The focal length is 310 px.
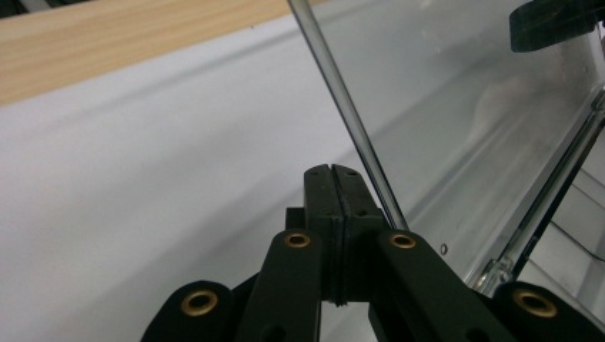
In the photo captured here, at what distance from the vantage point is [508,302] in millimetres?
54

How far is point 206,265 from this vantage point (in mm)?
125

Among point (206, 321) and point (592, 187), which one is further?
point (592, 187)

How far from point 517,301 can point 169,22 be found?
259 millimetres

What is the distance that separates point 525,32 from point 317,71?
12.7 cm

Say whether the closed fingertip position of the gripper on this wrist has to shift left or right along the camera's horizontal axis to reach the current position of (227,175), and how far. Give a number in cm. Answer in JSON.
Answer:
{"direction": "left", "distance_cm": 4.6}

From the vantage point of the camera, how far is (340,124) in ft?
0.592

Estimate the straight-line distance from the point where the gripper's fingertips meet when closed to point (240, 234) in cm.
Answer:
4.7

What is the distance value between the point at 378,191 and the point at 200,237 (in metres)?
0.096

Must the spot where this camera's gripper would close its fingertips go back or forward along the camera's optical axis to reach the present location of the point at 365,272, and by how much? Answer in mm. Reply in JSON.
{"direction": "back", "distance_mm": 38}

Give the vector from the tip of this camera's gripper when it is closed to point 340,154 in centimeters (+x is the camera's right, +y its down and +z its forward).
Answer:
(1.1, -1.7, 5.6)

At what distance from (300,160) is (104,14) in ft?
0.603

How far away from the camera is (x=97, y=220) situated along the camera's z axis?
126 mm

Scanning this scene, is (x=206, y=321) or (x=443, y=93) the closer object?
(x=206, y=321)

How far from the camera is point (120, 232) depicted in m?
0.125

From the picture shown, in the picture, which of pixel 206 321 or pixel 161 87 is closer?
pixel 206 321

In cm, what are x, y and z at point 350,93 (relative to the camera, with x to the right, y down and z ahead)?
(3.1, -5.1, 20.2)

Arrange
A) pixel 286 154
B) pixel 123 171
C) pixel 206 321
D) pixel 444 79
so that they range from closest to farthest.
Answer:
pixel 206 321, pixel 123 171, pixel 286 154, pixel 444 79

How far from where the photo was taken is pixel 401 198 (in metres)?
0.172

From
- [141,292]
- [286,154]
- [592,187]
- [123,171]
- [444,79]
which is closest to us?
[141,292]

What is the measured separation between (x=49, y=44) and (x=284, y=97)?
154 mm

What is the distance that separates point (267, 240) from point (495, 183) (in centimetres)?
15.4

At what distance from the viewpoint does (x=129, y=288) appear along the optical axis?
0.379 feet

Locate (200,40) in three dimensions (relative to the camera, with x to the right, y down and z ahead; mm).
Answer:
(-75, -96, 226)

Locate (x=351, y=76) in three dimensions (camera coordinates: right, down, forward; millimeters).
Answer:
(33, -65, 211)

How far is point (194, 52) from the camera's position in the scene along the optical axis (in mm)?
187

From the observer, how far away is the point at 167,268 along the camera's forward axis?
12.2 centimetres
